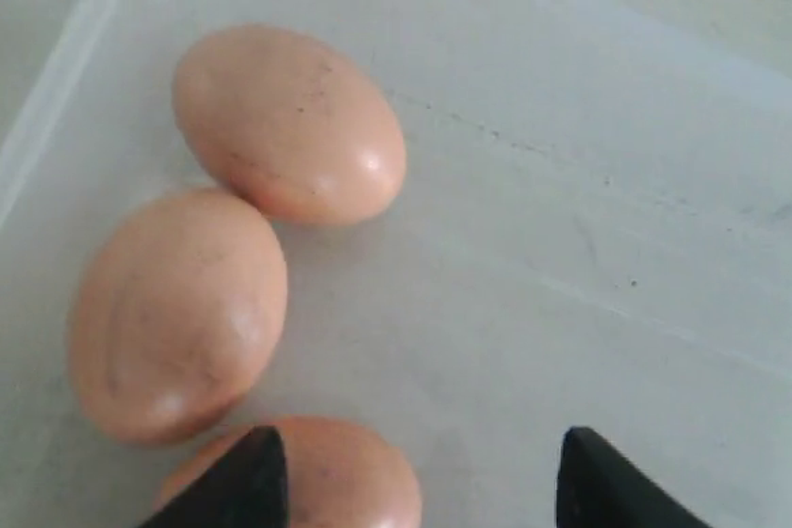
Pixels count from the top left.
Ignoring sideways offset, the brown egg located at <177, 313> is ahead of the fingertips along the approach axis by 0.8 inches.
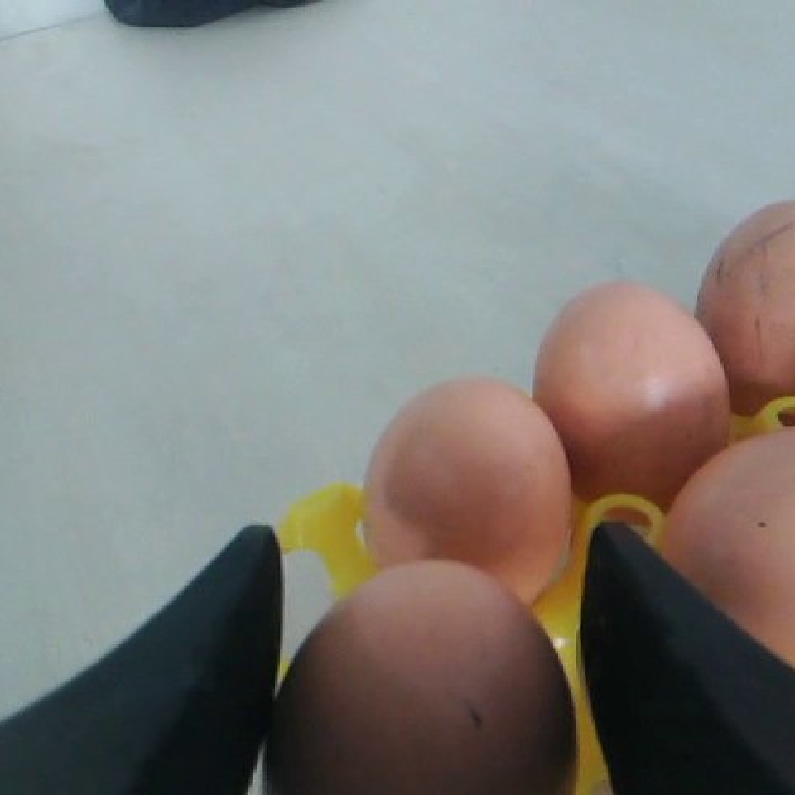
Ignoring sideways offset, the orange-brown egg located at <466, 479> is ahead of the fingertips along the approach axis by 1.4 inches.
